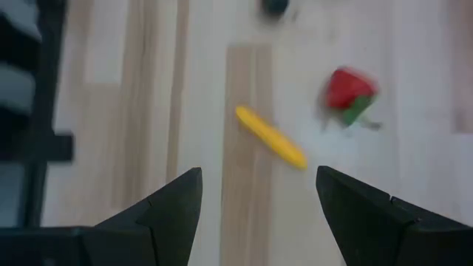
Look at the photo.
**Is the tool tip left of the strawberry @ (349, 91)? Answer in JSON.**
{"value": true}

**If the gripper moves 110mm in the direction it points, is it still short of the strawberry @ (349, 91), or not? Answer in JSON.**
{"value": false}

